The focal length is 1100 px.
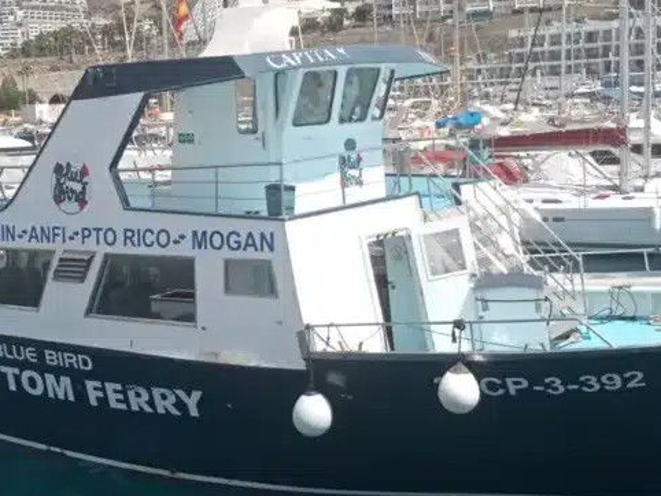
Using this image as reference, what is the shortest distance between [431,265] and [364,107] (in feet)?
7.23

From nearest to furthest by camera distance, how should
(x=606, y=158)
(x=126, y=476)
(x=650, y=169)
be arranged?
(x=126, y=476)
(x=650, y=169)
(x=606, y=158)

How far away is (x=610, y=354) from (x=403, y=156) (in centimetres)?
522

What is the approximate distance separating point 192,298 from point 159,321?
46cm

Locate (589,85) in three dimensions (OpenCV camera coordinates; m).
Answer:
(16.30, -10.26, 70.07)

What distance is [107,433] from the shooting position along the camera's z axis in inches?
497

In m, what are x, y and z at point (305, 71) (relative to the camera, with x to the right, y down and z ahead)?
(-0.29, -1.98, 12.36)

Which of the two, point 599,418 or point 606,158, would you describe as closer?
point 599,418

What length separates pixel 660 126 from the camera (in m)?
40.4

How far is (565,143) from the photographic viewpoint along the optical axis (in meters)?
35.1

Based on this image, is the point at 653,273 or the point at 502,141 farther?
the point at 502,141

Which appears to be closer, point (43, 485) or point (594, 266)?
point (43, 485)

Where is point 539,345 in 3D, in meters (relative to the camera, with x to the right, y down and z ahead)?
(2.18, 1.02, 11.57)

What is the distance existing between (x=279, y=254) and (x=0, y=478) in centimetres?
506

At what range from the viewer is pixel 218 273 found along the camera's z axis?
37.7ft

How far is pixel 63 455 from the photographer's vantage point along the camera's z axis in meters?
13.4

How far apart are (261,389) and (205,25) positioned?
21.1 feet

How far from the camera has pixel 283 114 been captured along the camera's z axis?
12344 mm

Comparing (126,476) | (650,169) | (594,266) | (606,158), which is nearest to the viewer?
(126,476)

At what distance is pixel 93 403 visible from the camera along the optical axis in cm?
1250

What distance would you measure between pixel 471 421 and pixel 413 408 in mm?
562

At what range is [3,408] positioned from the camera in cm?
1359

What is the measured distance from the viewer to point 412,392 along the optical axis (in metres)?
10.6
